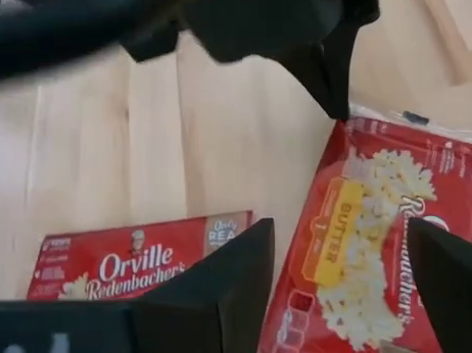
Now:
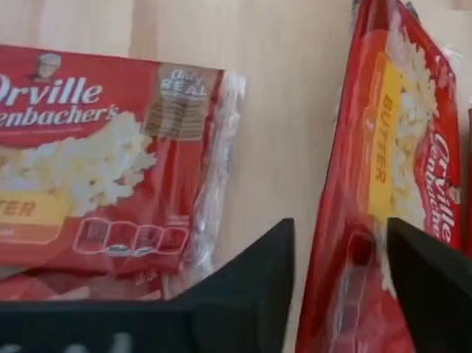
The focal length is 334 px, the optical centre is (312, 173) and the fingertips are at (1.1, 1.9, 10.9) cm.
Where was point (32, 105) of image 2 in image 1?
[134, 273]
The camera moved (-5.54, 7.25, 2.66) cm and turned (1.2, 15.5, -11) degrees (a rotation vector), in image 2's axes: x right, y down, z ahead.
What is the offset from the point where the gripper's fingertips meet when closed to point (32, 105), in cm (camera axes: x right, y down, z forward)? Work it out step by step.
In image 1: (134, 273)
Lens distortion: small
With the camera's turn undone = (134, 273) rotated by (-1.2, -15.5, 11) degrees = (-29, 250)
Shift in y = 250 - 105 = 145 px
Pixels from centre = 250 - 173 = 77 px
Depth = (focal length * move down - pixels from centre * move ahead) / shift = (334 * 7.25 - 77 * 2.66) / 145 = (2421.5 - 204.82) / 145 = 2216.68 / 145 = 15.3 cm
Right of the camera: about -13.1 cm
Down from the camera: about -3.2 cm
Offset = (right, down, depth) - fingertips = (-13.1, -3.2, 15.3) - (1.1, 1.9, 10.9) = (-14.2, -5.1, 4.4) cm
Between the fingers? no
